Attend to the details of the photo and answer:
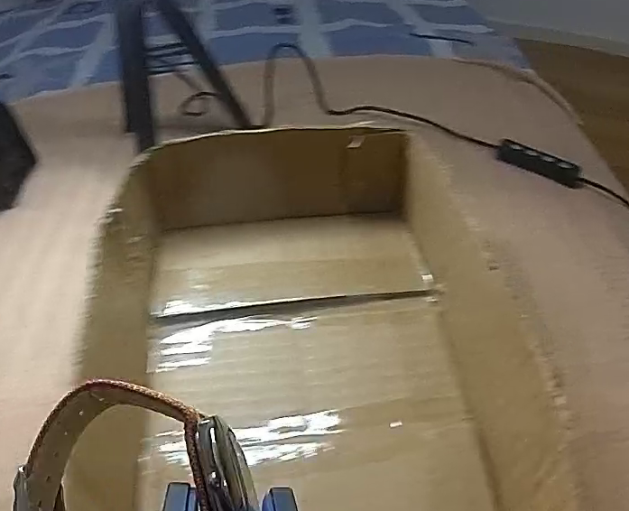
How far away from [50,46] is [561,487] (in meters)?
0.826

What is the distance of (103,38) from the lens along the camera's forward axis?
28.43 inches

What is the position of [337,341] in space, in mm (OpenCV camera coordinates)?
(12, 43, 279)

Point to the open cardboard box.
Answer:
[514,314]

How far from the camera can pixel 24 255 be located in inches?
13.62

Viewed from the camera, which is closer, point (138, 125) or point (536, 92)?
point (138, 125)

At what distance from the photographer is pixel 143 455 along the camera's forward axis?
231 millimetres

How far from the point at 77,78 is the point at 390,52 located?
14.59 inches

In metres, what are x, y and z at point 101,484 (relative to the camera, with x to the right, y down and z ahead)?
(-0.082, 0.089, 0.192)

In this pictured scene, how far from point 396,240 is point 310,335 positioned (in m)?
0.091

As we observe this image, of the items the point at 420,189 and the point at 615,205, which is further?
the point at 615,205

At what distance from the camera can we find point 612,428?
24.7cm

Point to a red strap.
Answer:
[117,400]

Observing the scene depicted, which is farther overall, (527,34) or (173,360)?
(527,34)

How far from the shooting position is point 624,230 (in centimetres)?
37.1

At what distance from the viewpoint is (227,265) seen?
0.318 meters

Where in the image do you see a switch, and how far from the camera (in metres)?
(532,152), 0.418 metres

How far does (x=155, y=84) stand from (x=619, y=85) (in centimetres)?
143.6

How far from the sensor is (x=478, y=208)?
0.378 metres

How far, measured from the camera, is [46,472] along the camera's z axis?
115 mm
